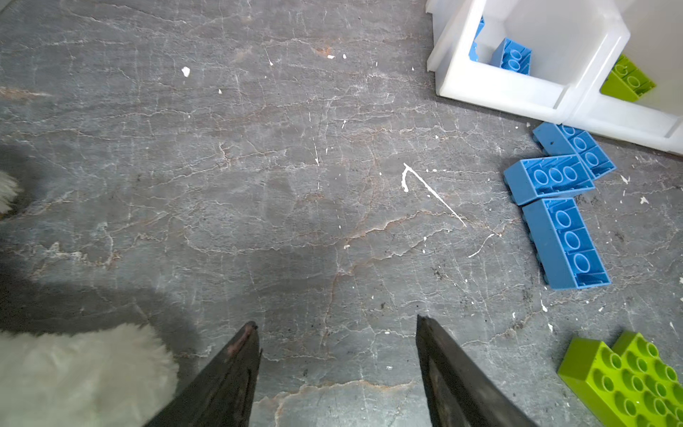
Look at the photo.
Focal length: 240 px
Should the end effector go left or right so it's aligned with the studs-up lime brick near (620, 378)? right
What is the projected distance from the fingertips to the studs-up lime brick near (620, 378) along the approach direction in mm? 27
